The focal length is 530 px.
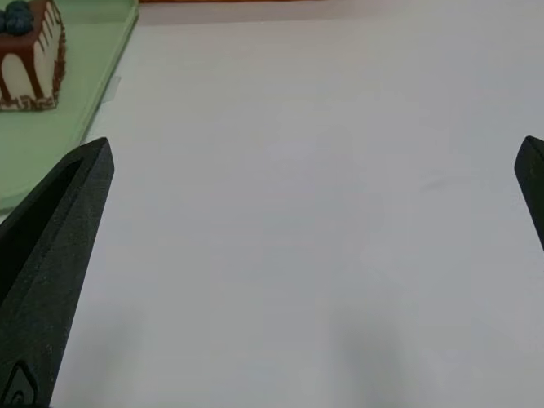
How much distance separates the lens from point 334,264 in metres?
0.24

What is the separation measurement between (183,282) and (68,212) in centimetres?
14.6

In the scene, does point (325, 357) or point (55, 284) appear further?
point (325, 357)

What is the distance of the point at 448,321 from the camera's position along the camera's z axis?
8.59 inches

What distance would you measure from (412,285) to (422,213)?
0.149ft

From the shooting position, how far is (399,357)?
0.21 metres

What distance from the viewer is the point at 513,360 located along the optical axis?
0.20 meters

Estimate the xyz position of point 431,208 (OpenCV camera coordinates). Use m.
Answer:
(0.079, 0.002, 0.265)

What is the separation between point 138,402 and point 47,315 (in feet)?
0.41

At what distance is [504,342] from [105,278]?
0.555ft

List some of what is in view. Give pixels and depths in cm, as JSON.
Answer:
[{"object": "cake", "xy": [6, 55], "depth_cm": 30.9}]

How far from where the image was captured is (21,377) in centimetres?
7.5

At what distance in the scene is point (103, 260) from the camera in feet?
0.80

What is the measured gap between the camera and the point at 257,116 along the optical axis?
0.33 m

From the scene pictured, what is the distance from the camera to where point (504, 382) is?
199 millimetres

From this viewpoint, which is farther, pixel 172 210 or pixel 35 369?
pixel 172 210

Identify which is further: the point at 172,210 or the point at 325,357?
the point at 172,210

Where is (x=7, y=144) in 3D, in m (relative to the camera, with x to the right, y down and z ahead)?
(-0.156, -0.035, 0.309)
